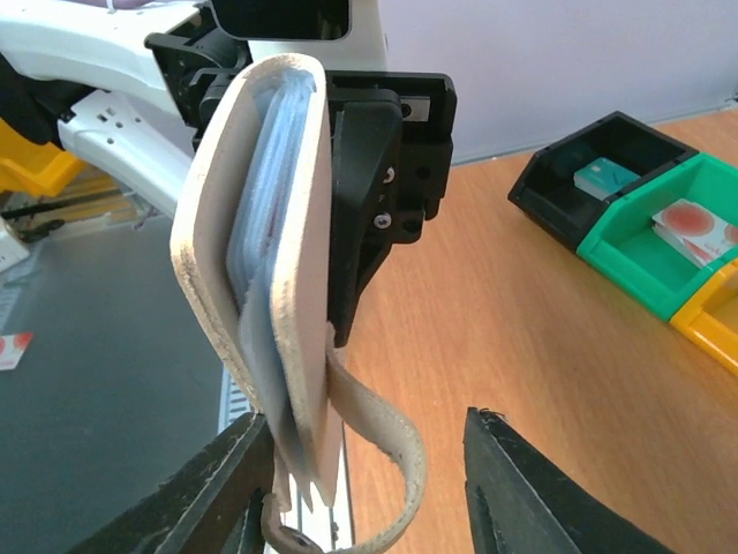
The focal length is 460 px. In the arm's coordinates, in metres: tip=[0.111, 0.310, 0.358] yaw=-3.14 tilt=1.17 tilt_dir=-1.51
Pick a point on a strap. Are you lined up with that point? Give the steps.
Strap: at (362, 409)
Going straight down, the gripper lands at: (368, 434)
Offset right in the picture ≈ -0.003 m
Offset up in the picture ≈ 0.011 m
Picture right, in the arm's axes = (cos(yaw), sin(yaw)) = (cos(-3.14), sin(-3.14)) = (-1.000, -0.002)
Picture up, in the arm's axes = (-sin(yaw), cos(yaw)) = (0.002, -1.000)
Move = offset right × picture right + offset up × picture up = -0.003 × (-1.000, -0.002) + 0.011 × (0.002, -1.000) = (0.003, -0.011) m
Goal = tip + move = (0.111, 0.310) + (0.003, -0.011) = (0.114, 0.299) m
Distance to move = √(0.003² + (-0.011)²) = 0.011 m
Lined up (within 0.02 m)? 0.011 < 0.02, so yes
